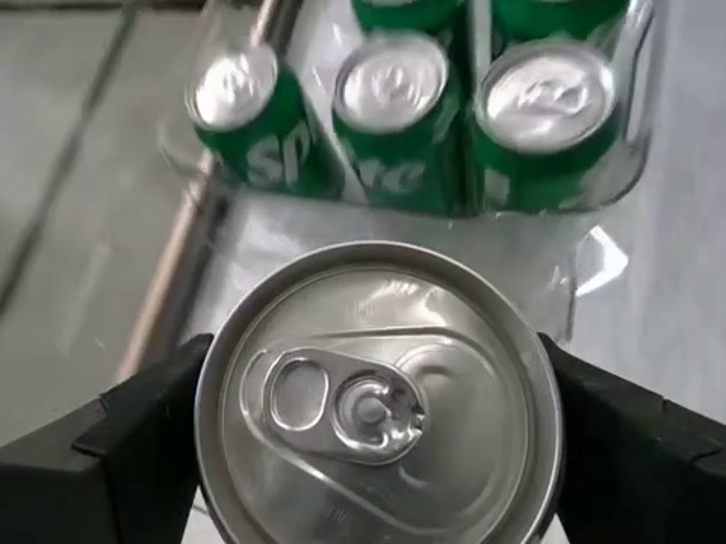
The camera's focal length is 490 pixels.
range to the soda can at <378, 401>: 3.2 inches
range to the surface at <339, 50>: 16.6 inches
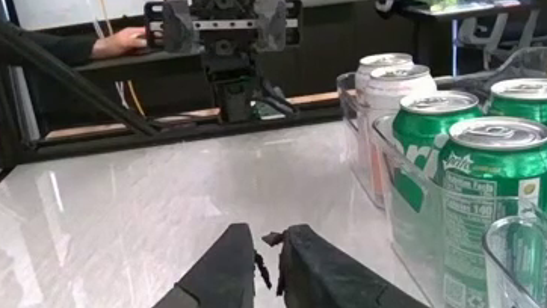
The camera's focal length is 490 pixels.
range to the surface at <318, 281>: 3.1 inches
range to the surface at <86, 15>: 125.7 inches
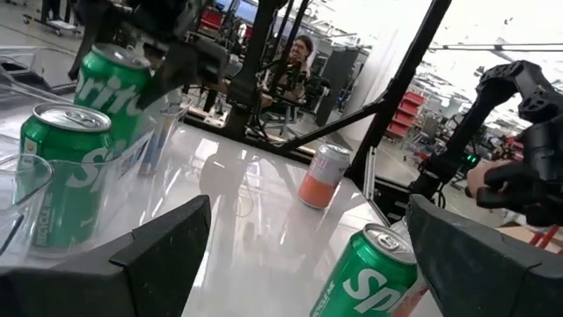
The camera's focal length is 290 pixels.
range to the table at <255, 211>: 18.9 inches
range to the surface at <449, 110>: 164.9 inches
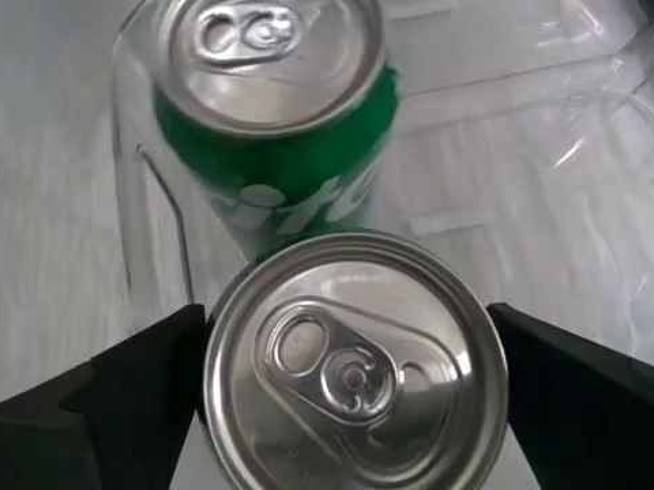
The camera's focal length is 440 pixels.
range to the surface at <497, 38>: 10.2 inches
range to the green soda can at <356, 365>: 3.2 inches
